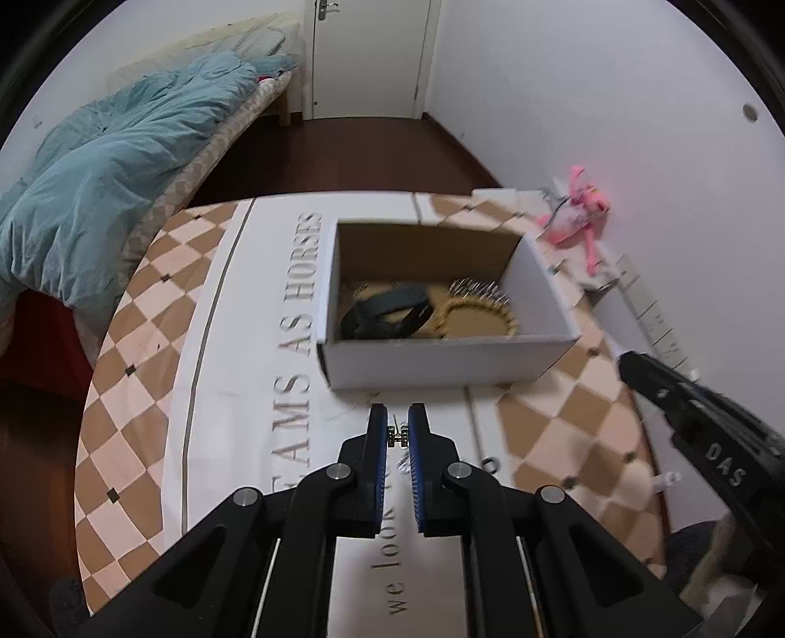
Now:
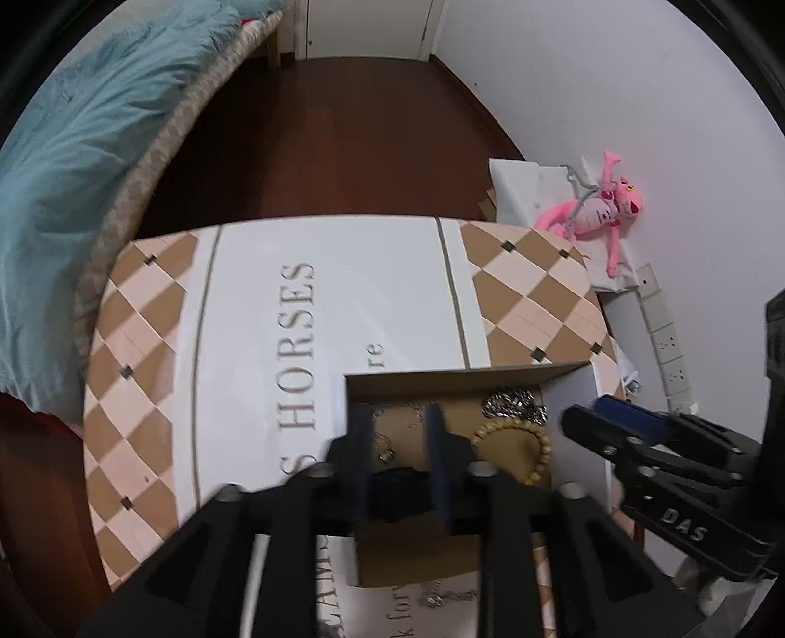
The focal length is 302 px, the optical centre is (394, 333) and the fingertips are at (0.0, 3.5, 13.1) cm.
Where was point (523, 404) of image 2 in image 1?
[485, 290]
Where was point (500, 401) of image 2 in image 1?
[464, 287]
